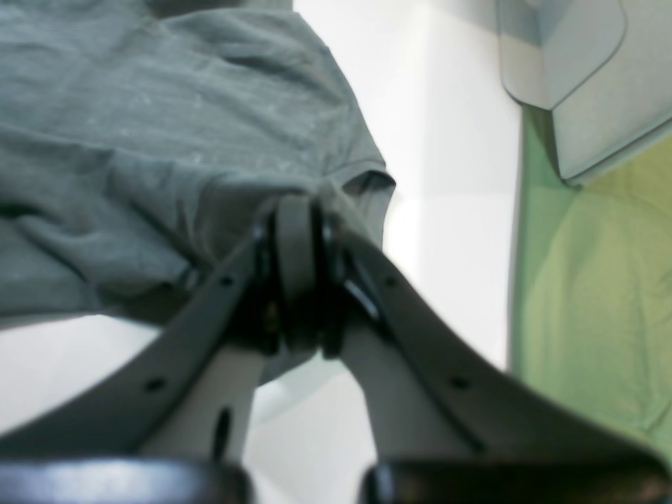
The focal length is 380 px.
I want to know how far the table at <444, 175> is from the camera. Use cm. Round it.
38
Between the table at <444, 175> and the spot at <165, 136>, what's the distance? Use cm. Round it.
26
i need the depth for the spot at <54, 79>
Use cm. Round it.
29
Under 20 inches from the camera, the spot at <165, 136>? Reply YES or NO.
YES
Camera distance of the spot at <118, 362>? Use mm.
232
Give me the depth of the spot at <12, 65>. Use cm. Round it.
28
